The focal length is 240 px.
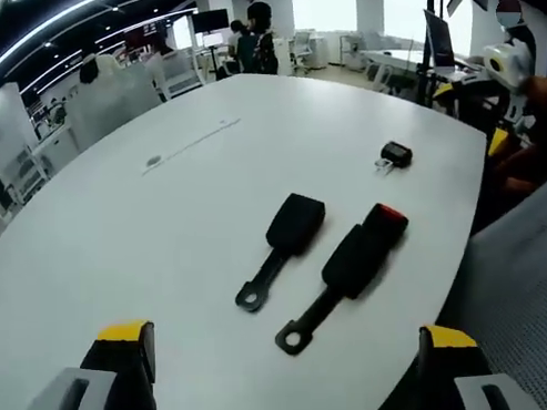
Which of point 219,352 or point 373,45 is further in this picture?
point 373,45

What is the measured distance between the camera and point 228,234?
0.31 meters

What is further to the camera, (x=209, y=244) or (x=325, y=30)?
(x=325, y=30)

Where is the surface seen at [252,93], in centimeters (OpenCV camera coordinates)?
(-7.8, -39.5, 76.6)

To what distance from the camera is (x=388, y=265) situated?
24.6 cm

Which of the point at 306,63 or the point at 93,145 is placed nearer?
the point at 93,145

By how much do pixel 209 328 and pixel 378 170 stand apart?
0.35 metres

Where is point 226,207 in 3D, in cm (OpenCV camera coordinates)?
(-7.1, 0.4, 35.2)

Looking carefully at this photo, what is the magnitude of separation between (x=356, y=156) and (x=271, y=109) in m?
0.32

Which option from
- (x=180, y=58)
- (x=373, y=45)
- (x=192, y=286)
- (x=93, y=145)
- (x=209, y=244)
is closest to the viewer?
(x=192, y=286)

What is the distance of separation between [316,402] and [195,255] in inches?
9.00

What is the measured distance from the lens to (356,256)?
0.755 feet

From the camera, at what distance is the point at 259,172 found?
406mm

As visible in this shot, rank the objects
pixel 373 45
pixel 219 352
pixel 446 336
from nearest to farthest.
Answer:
pixel 446 336 → pixel 219 352 → pixel 373 45

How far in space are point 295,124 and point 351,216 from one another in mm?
306

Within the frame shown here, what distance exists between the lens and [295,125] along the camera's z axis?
525 mm

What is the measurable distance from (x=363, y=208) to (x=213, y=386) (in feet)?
0.95

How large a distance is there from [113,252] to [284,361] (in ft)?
1.02

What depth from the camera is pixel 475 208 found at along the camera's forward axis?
283 mm

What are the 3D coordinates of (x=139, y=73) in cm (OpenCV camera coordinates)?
(-65.1, -63.5, 86.7)

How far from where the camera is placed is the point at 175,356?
20.0 cm

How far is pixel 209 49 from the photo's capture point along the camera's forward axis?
2.65 m

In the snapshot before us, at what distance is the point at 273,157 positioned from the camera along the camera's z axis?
0.43 metres
